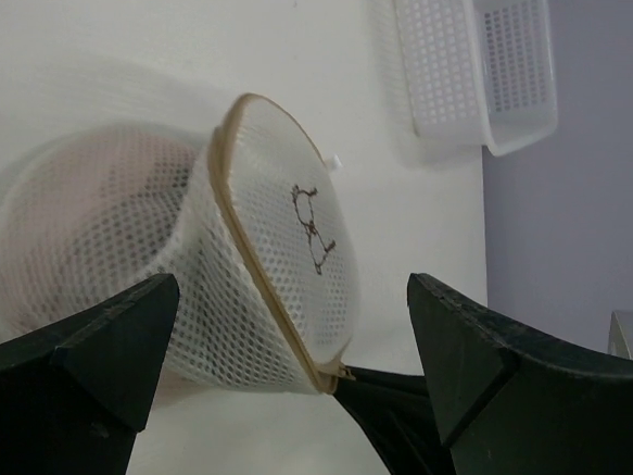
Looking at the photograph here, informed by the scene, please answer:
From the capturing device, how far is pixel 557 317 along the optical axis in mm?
697

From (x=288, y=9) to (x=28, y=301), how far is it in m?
0.319

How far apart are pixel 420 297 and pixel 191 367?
0.119m

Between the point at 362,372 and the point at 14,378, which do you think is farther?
the point at 362,372

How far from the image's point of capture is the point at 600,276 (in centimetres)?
65.5

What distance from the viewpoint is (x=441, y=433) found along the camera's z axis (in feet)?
0.389

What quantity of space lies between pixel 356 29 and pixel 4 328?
16.58 inches

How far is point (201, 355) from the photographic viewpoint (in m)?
0.196

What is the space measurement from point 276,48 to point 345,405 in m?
0.294

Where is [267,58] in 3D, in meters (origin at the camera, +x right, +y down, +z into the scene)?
(-0.042, -0.153, 0.361)

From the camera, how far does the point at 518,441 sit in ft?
0.247

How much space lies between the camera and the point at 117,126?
0.864 feet

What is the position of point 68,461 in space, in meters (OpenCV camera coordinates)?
(-0.049, 0.045, 0.083)

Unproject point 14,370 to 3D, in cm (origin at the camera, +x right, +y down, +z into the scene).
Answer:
(-5.0, 2.2, 6.9)

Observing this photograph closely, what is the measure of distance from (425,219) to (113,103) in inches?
16.20

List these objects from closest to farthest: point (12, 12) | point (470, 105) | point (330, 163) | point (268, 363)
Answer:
point (268, 363) < point (12, 12) < point (330, 163) < point (470, 105)

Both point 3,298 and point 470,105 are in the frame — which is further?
point 470,105

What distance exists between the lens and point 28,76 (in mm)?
228

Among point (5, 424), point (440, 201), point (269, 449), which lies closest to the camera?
point (5, 424)

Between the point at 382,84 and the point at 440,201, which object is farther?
the point at 440,201

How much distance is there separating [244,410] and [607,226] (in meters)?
0.609

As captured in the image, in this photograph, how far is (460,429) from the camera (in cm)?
10.3

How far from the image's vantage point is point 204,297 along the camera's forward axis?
0.186m
